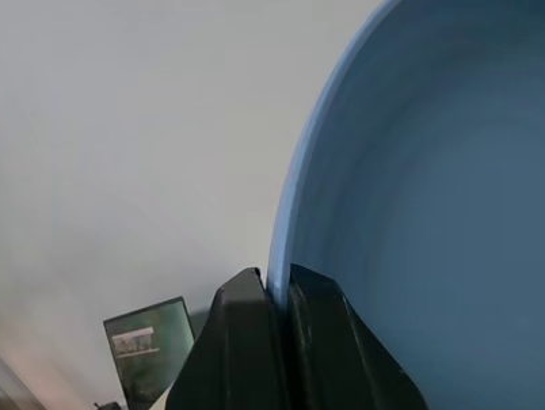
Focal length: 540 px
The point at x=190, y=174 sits 0.806 meters from the camera.
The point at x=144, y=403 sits 1.001 meters from the camera.
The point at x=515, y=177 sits 0.160 meters from the camera.
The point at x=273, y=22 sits 0.621 meters from the camera.
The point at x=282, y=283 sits 0.085 meters from the camera.
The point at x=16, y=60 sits 0.880 meters from the camera.
